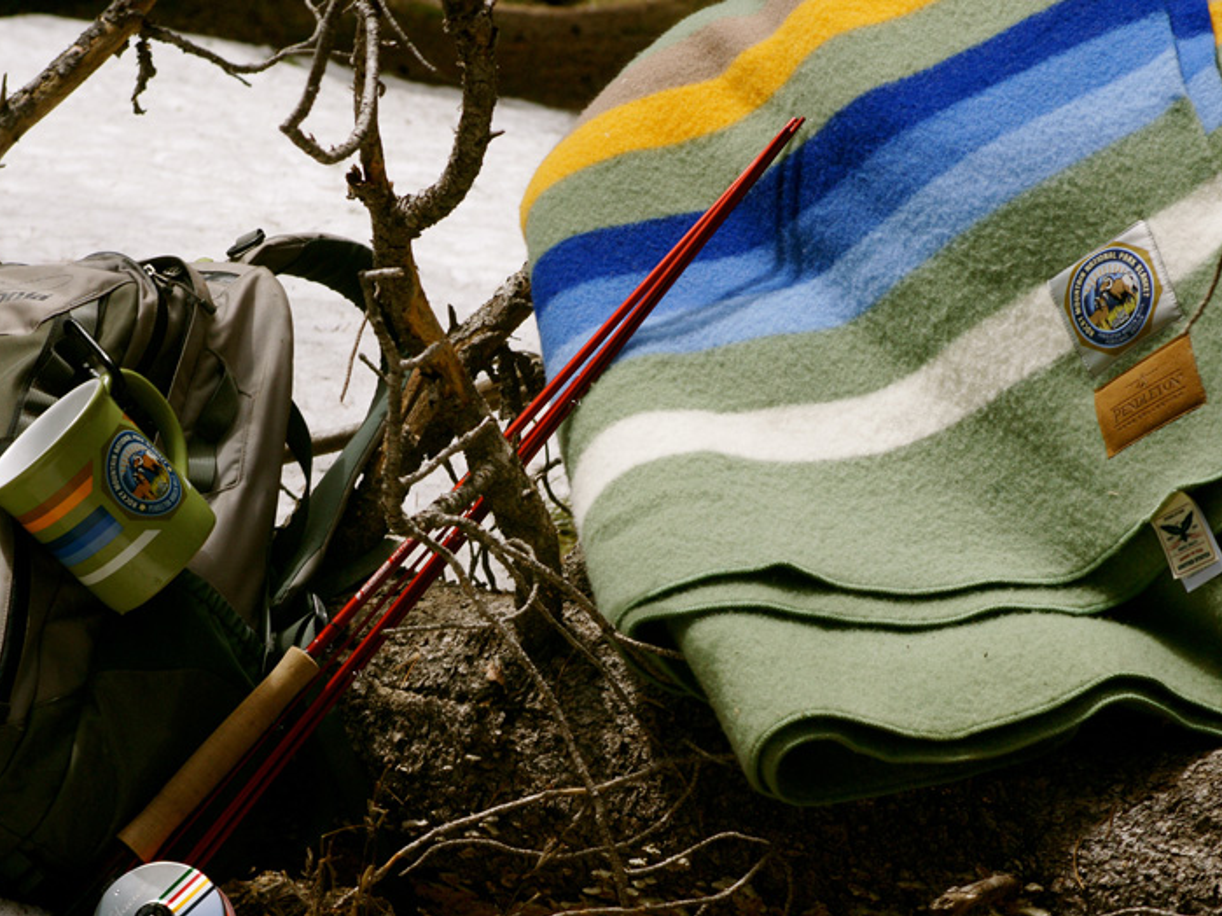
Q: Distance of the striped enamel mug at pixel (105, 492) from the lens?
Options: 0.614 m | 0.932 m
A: 0.932 m
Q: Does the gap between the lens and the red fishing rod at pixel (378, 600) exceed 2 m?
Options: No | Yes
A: No
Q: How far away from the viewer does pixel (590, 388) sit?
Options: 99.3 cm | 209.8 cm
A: 99.3 cm
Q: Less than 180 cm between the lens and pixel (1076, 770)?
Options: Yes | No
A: Yes
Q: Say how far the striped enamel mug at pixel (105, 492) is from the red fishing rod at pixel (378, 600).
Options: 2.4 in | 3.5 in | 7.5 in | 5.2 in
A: 7.5 in
